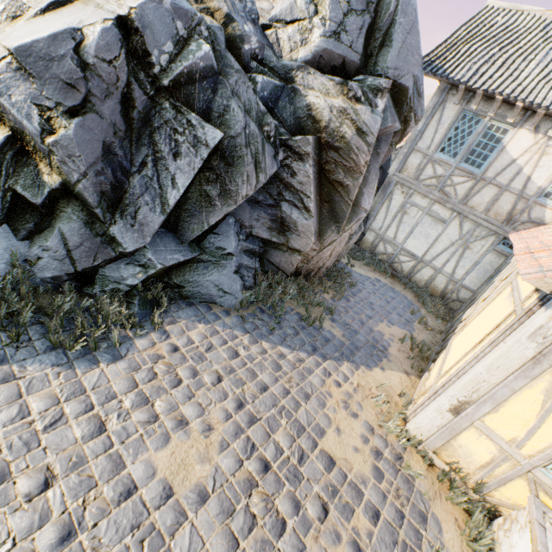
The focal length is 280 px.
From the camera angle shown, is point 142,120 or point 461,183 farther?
point 461,183

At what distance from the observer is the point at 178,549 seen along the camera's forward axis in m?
2.46

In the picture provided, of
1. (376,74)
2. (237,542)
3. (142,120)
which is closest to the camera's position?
(237,542)

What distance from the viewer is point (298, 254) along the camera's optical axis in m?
6.39

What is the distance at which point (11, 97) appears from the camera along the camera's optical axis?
3.45 metres

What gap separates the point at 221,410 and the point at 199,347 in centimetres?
107

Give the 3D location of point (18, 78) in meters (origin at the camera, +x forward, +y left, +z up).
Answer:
(3.45, 3.21, 2.47)

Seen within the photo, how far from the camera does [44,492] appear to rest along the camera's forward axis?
2438 millimetres

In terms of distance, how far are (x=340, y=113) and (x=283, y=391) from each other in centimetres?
522

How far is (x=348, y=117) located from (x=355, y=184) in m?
1.31

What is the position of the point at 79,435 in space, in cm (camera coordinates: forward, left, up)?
(286, 203, -165)

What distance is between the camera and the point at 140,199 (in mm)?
4223

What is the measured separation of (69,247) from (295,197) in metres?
4.09

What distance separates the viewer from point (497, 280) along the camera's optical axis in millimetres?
6730

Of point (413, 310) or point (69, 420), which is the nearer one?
point (69, 420)

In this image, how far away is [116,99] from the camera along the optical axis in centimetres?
383

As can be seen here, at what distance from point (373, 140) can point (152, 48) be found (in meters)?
4.09

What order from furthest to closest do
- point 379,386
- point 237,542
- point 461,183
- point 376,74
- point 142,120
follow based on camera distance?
1. point 461,183
2. point 376,74
3. point 379,386
4. point 142,120
5. point 237,542

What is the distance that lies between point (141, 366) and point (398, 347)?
5.49m

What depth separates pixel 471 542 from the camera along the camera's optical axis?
3.41 m

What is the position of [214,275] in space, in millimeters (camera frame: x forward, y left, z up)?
(5293, 1183, 8)

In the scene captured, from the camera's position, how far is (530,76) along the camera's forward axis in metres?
7.43

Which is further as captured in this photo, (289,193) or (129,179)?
(289,193)
